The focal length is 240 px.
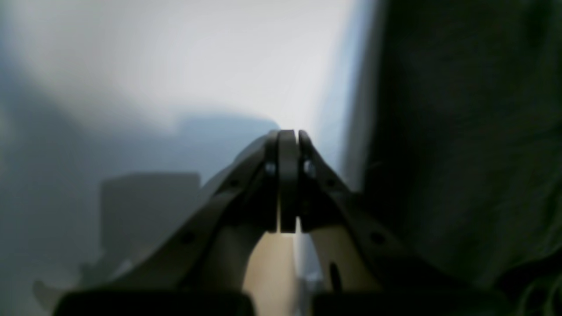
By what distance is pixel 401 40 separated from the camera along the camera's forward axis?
0.381ft

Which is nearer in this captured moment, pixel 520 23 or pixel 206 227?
pixel 206 227

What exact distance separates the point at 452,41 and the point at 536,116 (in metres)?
0.07

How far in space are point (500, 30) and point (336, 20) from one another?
0.09 m

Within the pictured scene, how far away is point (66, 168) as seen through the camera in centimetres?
11.2

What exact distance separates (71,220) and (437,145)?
0.19 metres

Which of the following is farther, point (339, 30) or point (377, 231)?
point (339, 30)

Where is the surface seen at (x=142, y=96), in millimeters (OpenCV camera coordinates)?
(-66, -30, 109)

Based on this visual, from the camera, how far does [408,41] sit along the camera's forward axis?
117mm

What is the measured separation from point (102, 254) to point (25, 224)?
0.04 m

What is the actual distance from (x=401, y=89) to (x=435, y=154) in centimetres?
4.0

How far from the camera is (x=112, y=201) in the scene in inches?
4.51

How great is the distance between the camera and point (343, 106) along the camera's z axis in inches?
4.57

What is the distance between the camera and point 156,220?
0.12 metres

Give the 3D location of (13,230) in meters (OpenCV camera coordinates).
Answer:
(-0.131, 0.033, 0.111)

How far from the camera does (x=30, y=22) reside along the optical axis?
4.08 inches

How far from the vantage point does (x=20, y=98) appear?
107mm

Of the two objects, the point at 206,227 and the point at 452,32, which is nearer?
the point at 206,227

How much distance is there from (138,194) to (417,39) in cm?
15.7

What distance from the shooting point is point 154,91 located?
11.0 cm

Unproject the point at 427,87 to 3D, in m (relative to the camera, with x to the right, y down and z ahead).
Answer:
(0.073, -0.038, 0.122)
